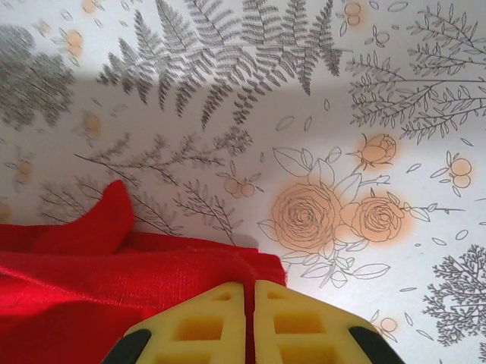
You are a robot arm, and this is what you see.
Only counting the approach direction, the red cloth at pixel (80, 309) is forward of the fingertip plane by 5.7 centimeters.
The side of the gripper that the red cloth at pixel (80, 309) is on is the left.
